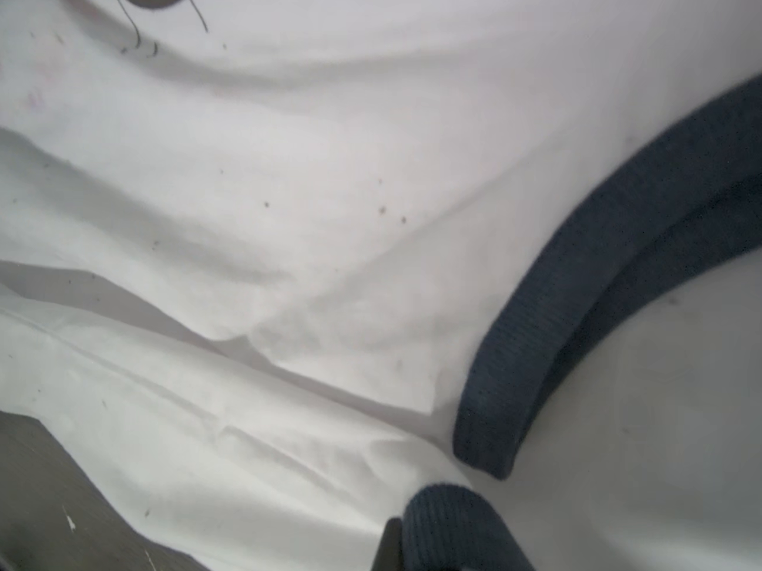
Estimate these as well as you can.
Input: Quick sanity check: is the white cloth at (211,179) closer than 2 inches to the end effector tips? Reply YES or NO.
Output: NO.
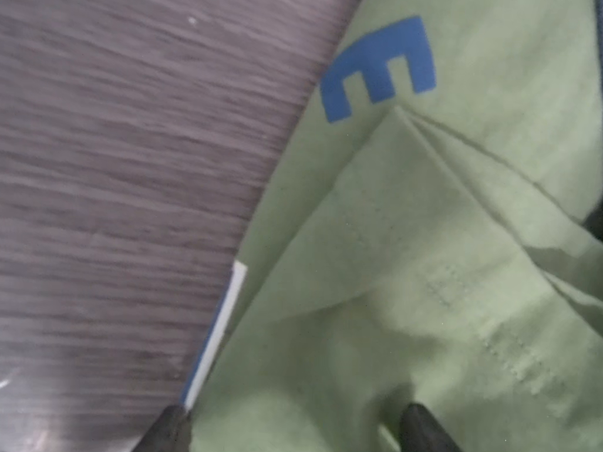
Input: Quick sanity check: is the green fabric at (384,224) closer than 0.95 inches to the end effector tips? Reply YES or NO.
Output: NO.
